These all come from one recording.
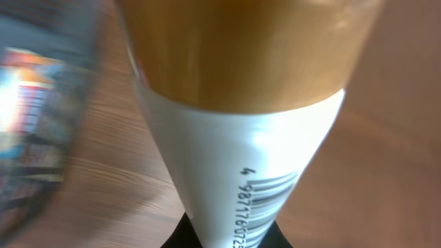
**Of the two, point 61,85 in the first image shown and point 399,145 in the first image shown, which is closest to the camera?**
point 61,85 in the first image shown

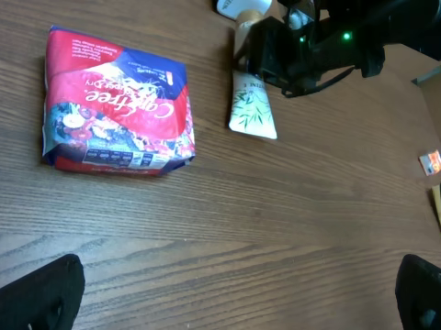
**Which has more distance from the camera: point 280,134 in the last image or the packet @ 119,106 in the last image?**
point 280,134 in the last image

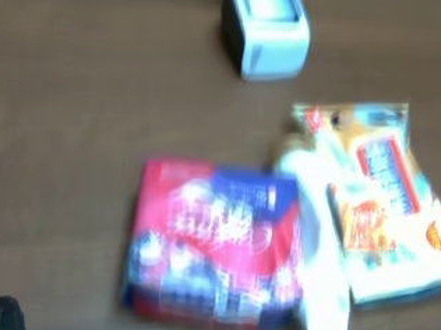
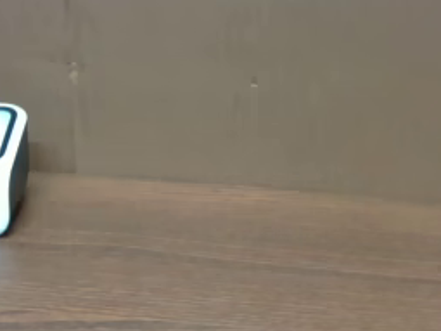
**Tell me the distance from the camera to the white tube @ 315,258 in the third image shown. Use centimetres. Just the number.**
34.8

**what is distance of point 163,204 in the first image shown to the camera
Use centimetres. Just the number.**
47.8

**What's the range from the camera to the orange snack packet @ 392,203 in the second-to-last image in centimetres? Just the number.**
42.7

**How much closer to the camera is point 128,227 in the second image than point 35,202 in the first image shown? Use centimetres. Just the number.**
10.6

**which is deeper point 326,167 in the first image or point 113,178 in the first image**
point 326,167 in the first image

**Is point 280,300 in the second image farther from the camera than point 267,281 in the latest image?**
Nope

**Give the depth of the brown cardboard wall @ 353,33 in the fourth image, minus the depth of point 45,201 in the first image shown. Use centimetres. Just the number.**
16.8

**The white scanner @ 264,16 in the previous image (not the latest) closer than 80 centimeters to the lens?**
Yep

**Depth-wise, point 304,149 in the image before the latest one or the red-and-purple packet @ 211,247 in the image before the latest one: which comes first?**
red-and-purple packet @ 211,247 in the image before the latest one

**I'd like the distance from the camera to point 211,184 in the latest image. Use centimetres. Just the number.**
64.3

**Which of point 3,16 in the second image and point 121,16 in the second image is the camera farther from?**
point 121,16 in the second image

